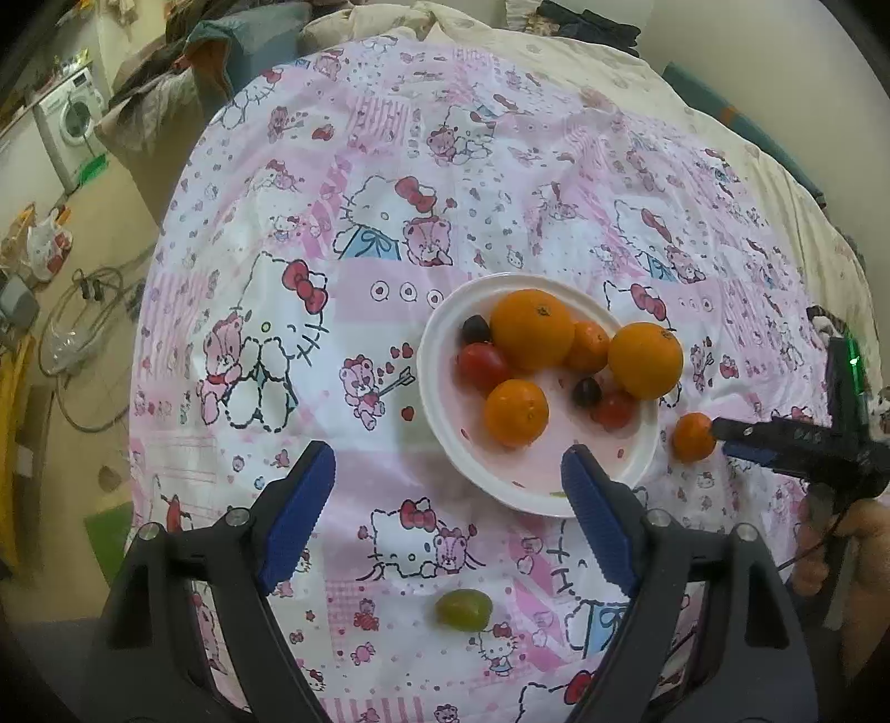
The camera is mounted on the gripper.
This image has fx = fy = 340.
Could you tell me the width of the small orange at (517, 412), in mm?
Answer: About 43 mm
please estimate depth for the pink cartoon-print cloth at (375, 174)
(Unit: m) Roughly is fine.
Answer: About 0.33 m
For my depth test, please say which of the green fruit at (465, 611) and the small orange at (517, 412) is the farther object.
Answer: The small orange
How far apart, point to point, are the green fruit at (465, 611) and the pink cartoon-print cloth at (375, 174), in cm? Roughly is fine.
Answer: About 40 cm
